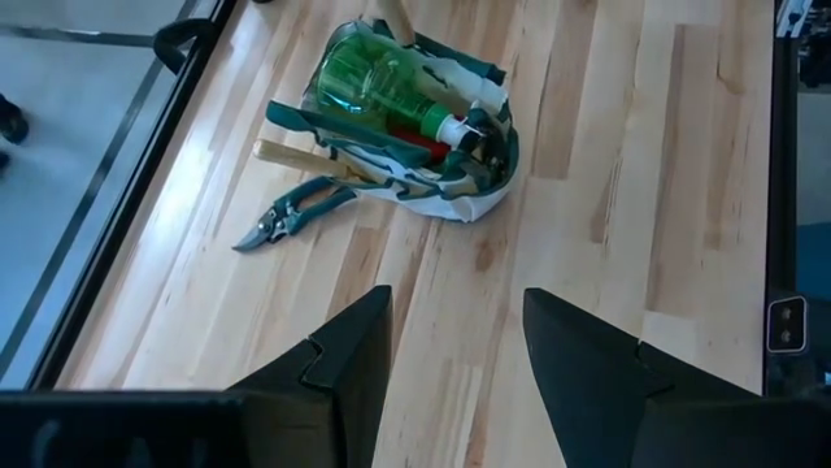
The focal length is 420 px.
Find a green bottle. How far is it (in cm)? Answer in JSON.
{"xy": [368, 92], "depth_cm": 36.7}
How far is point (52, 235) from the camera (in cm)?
179.5
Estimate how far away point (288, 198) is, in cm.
50.0
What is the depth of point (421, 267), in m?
0.45
